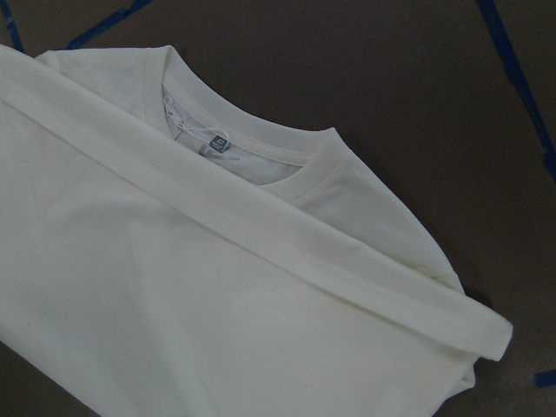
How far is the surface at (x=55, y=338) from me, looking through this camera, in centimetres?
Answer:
37.5 centimetres
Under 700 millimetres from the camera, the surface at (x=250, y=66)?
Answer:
yep
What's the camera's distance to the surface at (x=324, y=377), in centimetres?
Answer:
30.4 centimetres
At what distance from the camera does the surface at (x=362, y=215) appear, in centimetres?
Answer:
30.5 centimetres
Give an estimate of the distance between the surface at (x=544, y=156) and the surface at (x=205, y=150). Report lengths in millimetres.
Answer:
252 millimetres
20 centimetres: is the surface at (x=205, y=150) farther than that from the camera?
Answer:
yep
